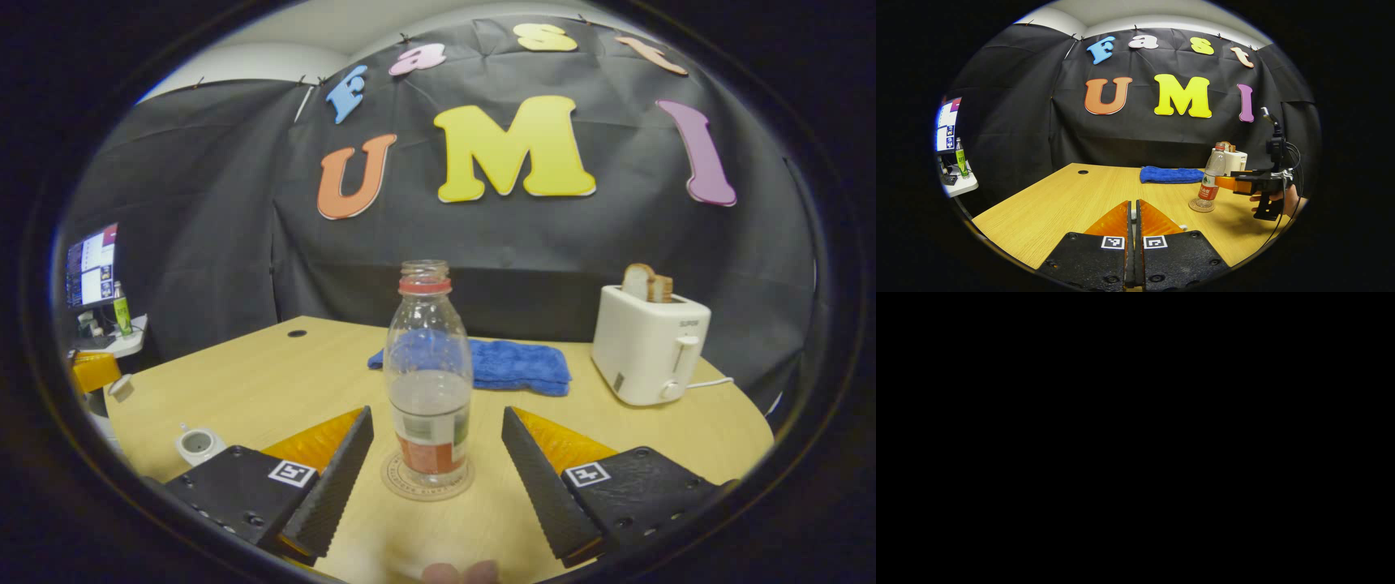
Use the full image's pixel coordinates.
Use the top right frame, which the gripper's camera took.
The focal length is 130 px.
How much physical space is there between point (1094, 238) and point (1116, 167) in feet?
2.208

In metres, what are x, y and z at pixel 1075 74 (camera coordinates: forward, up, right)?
(0.737, 0.619, -0.434)

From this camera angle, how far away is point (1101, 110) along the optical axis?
74.7 cm

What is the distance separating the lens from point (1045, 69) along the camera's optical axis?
0.585m

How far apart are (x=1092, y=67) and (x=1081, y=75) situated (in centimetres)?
11.2

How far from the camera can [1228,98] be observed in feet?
2.000

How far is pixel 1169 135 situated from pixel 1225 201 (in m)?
0.488

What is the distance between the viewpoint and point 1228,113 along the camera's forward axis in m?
0.617

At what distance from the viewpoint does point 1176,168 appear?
72.9 cm

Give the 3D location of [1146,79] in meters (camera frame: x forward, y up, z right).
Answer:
(0.710, 0.491, 0.082)

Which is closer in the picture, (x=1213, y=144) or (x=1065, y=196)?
(x=1065, y=196)

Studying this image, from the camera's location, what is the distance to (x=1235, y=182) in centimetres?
21.5

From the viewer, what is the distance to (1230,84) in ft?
1.960

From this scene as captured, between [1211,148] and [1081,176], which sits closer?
[1081,176]

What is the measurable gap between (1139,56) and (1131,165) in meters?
0.868

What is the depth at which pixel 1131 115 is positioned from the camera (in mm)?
725

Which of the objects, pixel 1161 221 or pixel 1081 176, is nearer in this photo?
pixel 1161 221
